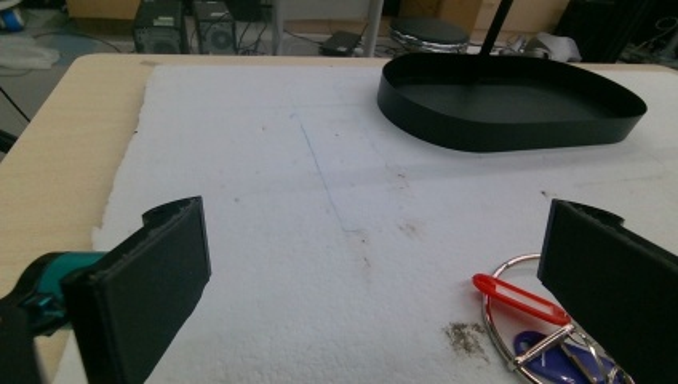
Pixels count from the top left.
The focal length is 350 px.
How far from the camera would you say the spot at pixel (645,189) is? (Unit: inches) 11.6
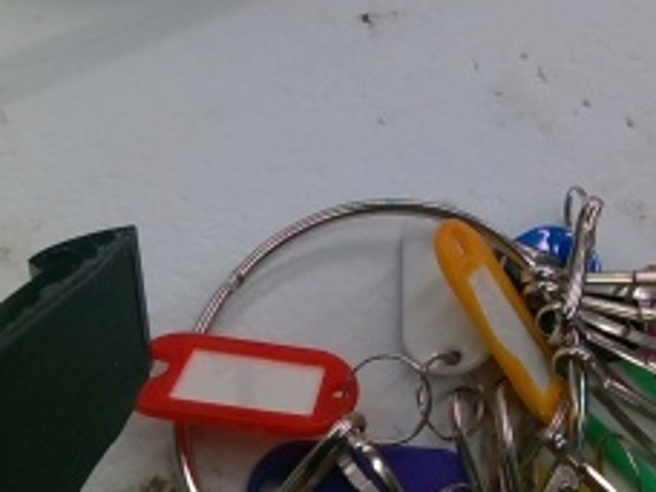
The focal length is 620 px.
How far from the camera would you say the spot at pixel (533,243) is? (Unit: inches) 6.1
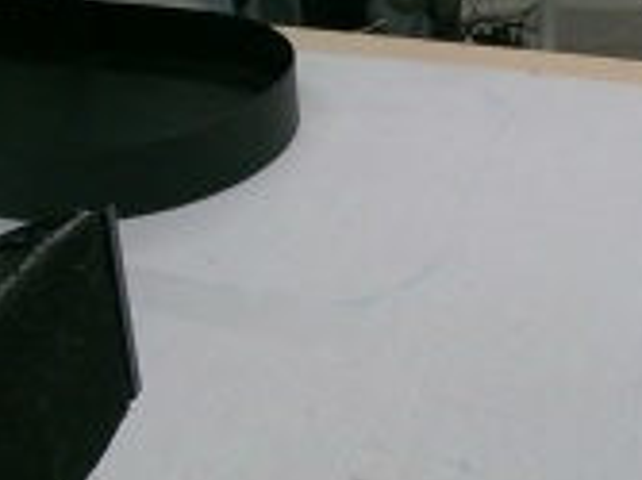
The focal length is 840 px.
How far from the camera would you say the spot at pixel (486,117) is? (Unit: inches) 14.7
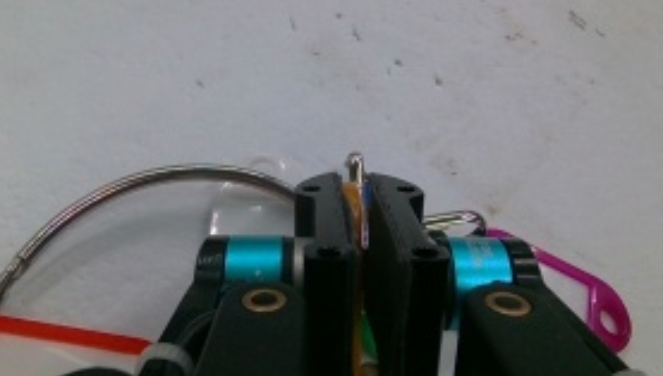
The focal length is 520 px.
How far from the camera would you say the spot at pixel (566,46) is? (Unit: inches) 7.7
